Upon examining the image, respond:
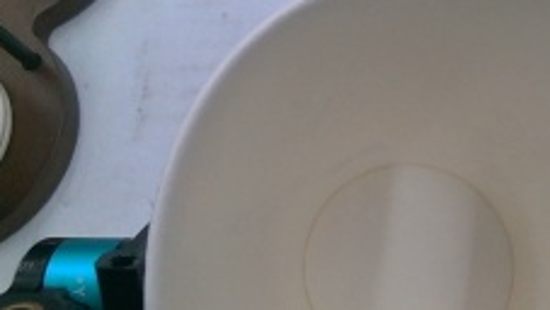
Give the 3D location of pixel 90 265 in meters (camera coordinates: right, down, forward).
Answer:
(-0.027, 0.017, 0.082)

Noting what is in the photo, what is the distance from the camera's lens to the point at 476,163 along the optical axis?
0.332 ft

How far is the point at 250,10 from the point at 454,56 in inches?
6.68

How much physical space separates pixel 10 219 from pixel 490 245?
18.4 centimetres

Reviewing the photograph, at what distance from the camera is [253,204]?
0.285 ft

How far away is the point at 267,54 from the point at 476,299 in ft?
0.235

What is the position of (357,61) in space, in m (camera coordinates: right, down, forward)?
(0.013, -0.015, 0.084)

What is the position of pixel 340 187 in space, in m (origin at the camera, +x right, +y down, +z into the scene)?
(0.014, 0.007, 0.113)

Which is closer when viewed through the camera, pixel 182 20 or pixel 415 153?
pixel 415 153

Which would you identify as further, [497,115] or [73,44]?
[73,44]

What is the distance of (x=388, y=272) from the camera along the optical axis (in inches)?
4.57

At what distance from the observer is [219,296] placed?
80 millimetres

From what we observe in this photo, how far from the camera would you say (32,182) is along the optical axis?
0.722 ft

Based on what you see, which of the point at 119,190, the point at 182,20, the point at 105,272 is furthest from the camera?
the point at 182,20

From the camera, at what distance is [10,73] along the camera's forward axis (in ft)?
0.786

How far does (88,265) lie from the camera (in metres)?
0.082

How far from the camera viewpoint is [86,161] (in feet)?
0.755

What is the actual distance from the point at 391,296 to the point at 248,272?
43 millimetres

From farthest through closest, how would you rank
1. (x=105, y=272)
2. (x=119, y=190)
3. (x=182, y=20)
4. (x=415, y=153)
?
(x=182, y=20), (x=119, y=190), (x=415, y=153), (x=105, y=272)

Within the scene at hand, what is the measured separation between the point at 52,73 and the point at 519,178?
204 millimetres

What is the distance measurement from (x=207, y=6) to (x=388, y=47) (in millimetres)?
178

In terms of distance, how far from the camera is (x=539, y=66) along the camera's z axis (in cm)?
7.6

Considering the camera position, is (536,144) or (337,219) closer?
(536,144)
